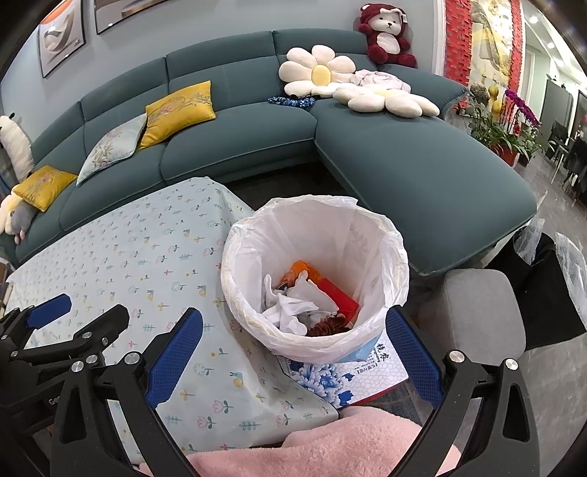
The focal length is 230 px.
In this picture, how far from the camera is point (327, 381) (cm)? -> Approximately 40.8 cm
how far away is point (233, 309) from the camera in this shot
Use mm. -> Approximately 252 mm
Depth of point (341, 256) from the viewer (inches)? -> Approximately 17.4 in
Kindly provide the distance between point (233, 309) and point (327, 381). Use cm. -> Approximately 29.2 cm
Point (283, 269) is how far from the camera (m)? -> Approximately 0.474 m
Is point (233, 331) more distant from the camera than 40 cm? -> No
